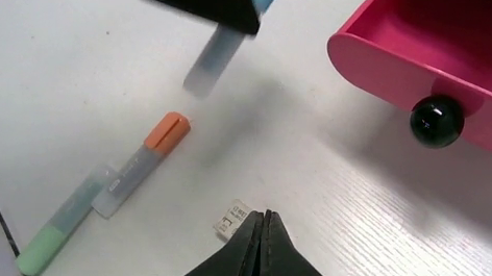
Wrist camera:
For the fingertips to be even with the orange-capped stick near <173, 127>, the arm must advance 20 centimeters.
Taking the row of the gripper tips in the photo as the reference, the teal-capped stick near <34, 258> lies below it.
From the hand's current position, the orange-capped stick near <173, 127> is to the left.
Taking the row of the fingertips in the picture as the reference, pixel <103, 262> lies below it.
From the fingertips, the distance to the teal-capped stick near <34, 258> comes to 30 centimeters.
